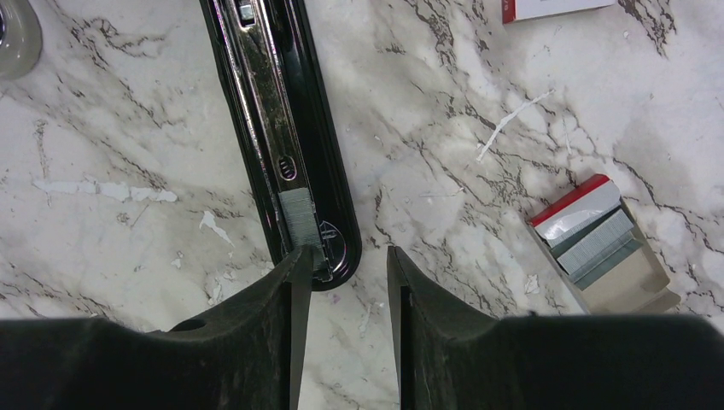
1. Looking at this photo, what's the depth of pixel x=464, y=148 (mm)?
164
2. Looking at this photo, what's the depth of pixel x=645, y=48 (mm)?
154
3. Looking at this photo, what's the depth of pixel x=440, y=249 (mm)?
178
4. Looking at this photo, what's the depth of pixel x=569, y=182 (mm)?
171
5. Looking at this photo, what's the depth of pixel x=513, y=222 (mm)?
175
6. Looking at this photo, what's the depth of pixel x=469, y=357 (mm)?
44
